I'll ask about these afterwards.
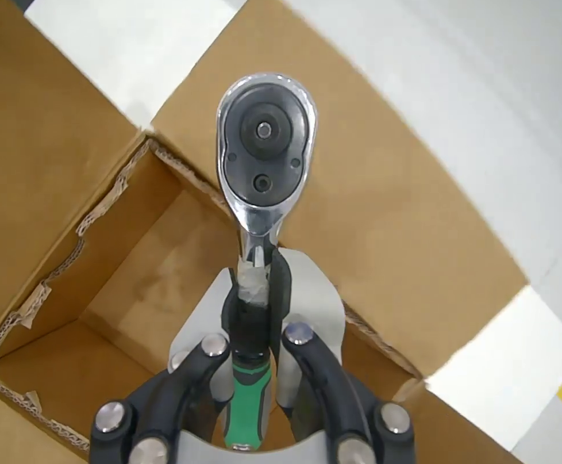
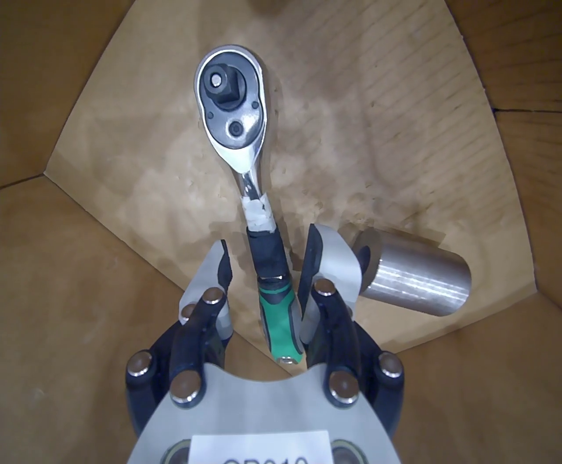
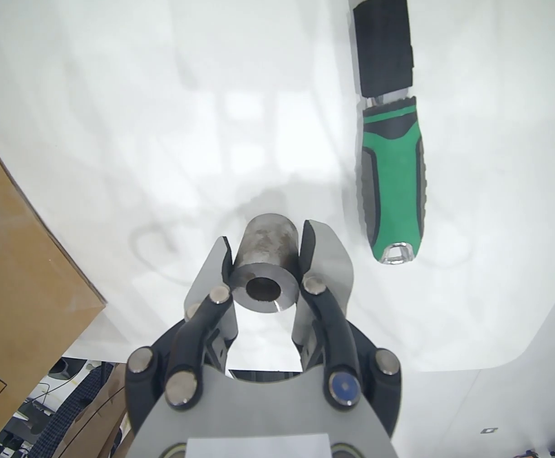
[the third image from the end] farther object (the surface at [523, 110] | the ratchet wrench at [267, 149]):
surface at [523, 110]
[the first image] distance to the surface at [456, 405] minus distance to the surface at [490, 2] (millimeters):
-765
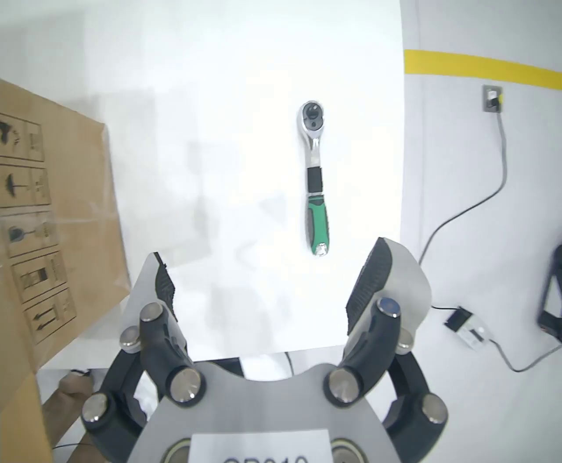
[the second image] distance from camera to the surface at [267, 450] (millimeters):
50
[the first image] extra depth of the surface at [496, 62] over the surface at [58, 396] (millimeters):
977
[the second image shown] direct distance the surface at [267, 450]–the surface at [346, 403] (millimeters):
23
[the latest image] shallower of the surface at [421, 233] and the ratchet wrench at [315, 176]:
ratchet wrench at [315, 176]
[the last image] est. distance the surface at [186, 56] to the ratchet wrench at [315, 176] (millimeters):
227
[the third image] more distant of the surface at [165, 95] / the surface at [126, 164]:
surface at [126, 164]
